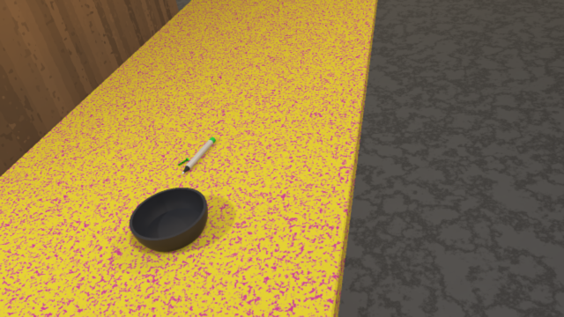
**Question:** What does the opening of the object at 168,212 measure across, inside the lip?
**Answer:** 9.0 cm.

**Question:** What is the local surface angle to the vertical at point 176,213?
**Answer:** 89°.

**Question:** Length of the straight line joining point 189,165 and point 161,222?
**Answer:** 11.7 cm.

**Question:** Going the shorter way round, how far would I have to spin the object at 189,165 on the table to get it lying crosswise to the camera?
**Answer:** 67°.

